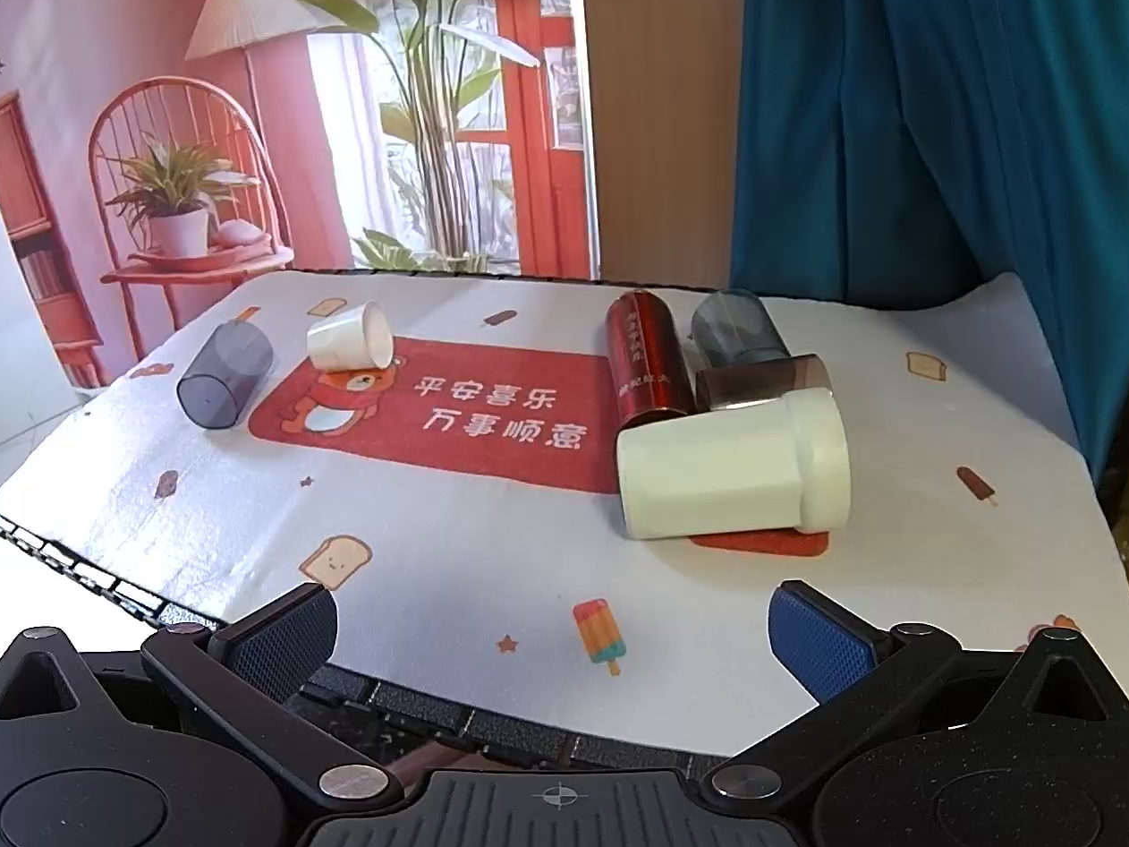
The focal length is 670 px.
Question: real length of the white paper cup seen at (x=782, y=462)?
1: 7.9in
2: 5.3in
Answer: 2

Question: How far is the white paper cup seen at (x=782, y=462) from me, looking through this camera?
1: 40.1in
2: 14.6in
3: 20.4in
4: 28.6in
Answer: 2

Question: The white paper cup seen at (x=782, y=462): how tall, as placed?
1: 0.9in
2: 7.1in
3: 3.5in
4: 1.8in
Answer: 3

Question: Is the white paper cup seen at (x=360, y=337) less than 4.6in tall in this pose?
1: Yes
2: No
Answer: 1

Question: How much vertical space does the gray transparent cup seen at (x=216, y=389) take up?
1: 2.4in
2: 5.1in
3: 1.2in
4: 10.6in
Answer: 1

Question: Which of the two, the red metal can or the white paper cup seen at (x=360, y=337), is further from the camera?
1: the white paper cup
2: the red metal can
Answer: 1

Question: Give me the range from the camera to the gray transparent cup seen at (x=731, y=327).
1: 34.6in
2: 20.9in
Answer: 2

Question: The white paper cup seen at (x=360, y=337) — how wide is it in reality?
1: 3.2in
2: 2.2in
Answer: 2

